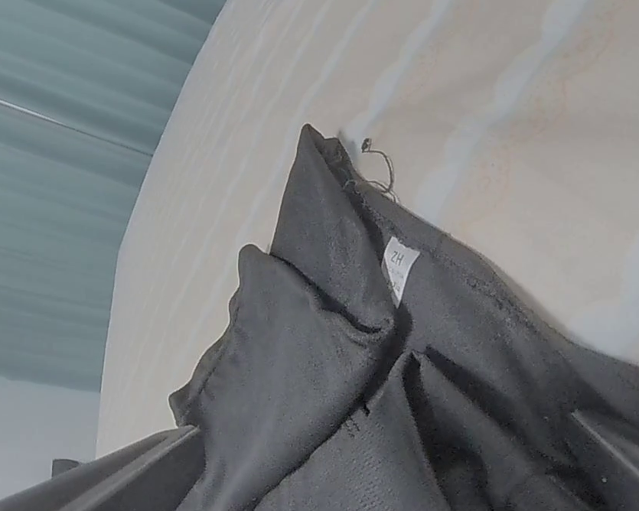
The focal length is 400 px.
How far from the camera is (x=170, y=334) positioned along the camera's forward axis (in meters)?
0.423

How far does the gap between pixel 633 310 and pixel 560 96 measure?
68 mm

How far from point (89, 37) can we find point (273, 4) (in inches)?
48.55

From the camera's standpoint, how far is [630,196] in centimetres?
7.9

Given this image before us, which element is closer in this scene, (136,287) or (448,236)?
(448,236)

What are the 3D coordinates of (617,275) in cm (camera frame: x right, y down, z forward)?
(7.1, 0.6, 7.9)

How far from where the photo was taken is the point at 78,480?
0.063 meters

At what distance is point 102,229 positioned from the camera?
1.742m

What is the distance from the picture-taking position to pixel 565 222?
94mm

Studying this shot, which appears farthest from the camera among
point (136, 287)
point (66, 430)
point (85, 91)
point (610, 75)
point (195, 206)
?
point (66, 430)

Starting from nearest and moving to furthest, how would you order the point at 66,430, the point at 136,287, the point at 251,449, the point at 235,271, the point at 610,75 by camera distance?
1. the point at 610,75
2. the point at 251,449
3. the point at 235,271
4. the point at 136,287
5. the point at 66,430

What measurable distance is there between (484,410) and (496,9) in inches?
5.84

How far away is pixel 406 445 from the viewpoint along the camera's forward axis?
4.29 inches

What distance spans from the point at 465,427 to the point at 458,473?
0.045 feet

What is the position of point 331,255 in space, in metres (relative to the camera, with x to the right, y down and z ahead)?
(0.005, 0.000, 0.171)

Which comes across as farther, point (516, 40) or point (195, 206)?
point (195, 206)

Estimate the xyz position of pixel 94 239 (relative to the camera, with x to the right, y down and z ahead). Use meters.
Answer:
(-1.058, -0.063, 1.759)

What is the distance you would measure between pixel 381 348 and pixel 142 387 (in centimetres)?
47.0

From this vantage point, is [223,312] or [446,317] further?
[223,312]

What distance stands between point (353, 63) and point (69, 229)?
1876 millimetres

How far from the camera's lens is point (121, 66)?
4.490ft

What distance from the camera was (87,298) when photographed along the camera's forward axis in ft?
6.334

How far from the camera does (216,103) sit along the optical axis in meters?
0.551
